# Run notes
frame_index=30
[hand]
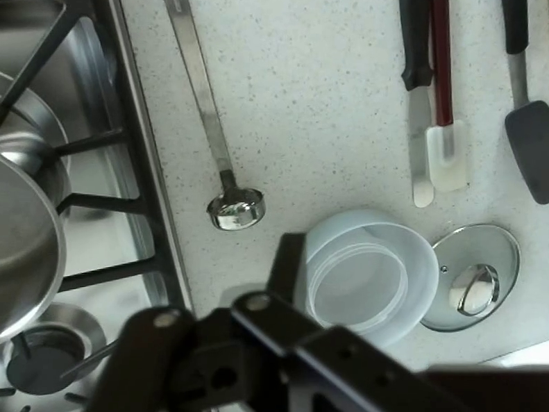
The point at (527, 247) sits 68.1 centimetres from the camera.
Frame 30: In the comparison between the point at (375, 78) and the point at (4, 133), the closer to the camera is the point at (4, 133).
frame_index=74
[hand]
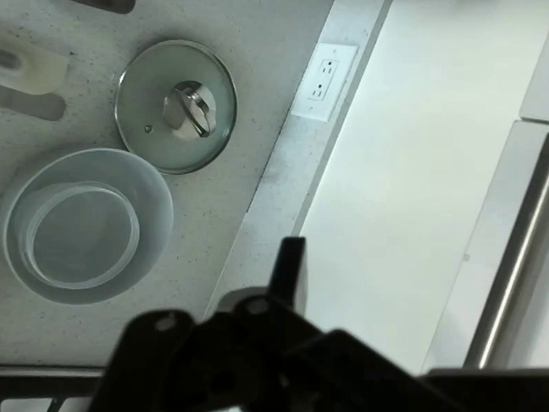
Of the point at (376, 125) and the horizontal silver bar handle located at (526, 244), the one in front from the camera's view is the horizontal silver bar handle located at (526, 244).
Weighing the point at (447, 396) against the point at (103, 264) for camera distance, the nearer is the point at (447, 396).
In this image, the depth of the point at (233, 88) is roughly 74.0 centimetres.
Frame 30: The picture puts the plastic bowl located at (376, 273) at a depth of 56.4 centimetres.
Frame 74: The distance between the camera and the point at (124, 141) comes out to 65.0 centimetres.
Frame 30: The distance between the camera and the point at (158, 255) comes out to 51.9 centimetres.
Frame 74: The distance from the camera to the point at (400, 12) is 73.8 centimetres.
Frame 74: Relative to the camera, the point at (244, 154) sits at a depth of 79.4 centimetres.
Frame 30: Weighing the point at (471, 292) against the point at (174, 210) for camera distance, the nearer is the point at (174, 210).
